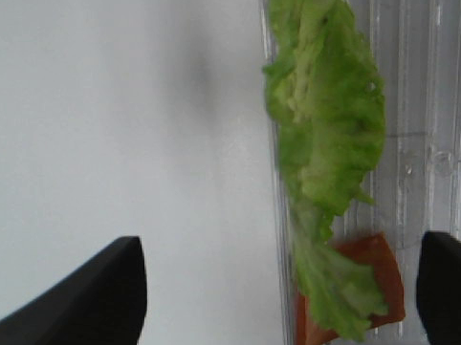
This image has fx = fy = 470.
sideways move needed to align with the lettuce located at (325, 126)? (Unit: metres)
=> 0.018 m right
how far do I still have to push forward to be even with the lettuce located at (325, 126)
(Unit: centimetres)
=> 6.4 cm
